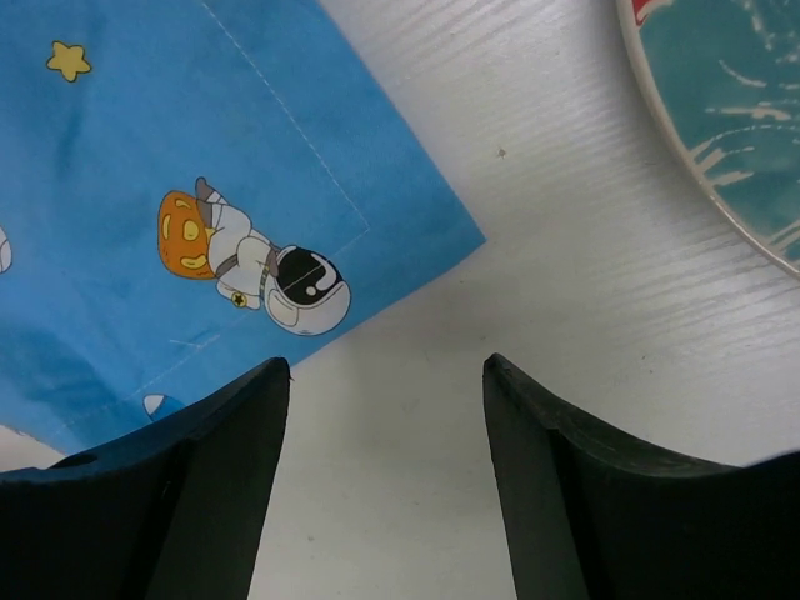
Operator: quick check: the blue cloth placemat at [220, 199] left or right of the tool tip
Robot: left
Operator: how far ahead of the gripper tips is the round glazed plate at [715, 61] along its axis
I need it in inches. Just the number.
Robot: 1.4
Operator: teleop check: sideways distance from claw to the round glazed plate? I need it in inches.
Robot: right 3.1
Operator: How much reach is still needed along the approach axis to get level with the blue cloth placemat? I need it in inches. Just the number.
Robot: 2.4
